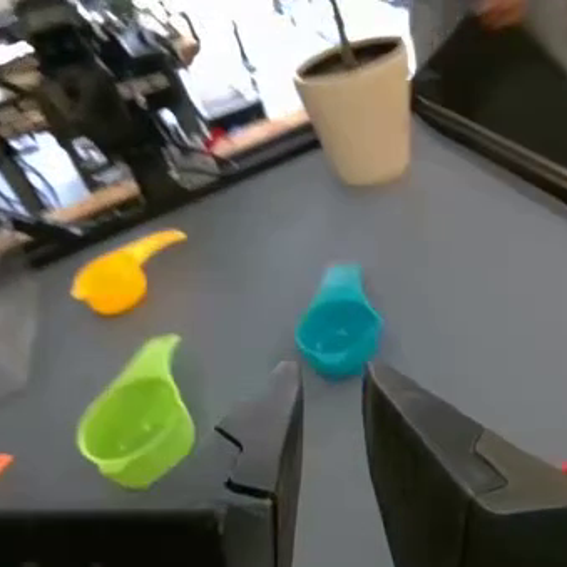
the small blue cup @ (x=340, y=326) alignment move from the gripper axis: 2.2 cm to the right, 9.1 cm down
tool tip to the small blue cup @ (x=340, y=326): 26.8 cm
